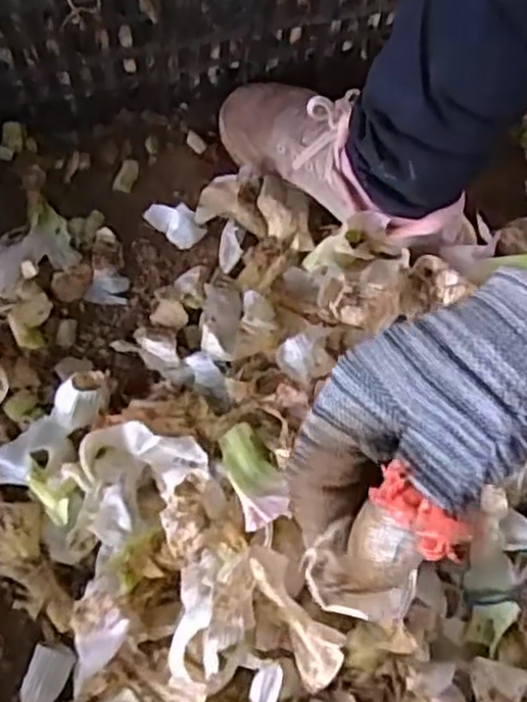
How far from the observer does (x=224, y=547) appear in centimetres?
46.2

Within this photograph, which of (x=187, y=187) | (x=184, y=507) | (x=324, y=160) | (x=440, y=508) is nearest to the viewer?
(x=440, y=508)

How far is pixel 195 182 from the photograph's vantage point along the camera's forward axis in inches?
24.39

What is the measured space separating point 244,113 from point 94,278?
18.6 centimetres

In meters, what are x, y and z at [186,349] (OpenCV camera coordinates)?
(-0.060, -0.003, 0.561)

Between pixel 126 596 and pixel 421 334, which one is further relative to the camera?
pixel 126 596

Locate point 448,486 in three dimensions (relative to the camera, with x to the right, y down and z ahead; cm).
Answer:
(5.6, 4.0, 22.5)

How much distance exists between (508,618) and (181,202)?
40.1 centimetres

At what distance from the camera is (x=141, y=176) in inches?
24.14

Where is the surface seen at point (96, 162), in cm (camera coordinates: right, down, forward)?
(-14.3, -16.3, 59.5)

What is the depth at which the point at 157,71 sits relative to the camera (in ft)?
1.84

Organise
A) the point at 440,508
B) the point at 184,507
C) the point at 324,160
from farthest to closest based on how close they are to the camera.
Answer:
the point at 324,160 > the point at 184,507 > the point at 440,508

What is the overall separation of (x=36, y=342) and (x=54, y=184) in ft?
0.49

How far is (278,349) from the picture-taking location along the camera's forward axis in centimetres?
52.7

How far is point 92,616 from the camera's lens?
486 millimetres

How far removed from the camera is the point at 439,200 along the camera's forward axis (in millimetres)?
506

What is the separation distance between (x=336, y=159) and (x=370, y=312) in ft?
0.40

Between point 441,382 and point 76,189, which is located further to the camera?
point 76,189

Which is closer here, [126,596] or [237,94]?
[126,596]

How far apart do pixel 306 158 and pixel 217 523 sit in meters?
0.28

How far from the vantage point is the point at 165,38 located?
0.52 m

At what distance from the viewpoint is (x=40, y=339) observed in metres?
0.55

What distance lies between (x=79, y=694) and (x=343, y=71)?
515 millimetres
